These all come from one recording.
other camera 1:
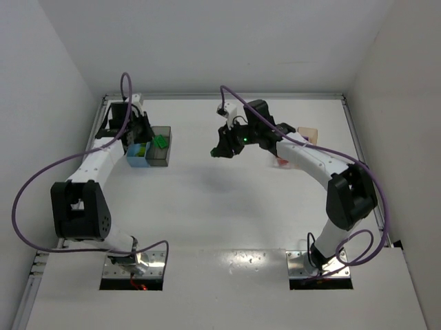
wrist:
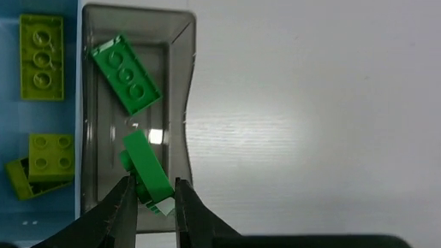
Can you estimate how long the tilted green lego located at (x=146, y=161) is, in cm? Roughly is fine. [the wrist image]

4 cm.

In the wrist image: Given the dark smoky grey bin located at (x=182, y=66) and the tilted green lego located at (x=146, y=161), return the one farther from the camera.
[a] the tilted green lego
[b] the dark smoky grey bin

[b] the dark smoky grey bin

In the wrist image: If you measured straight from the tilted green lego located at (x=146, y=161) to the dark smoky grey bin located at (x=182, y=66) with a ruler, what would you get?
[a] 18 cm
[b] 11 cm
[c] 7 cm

[a] 18 cm

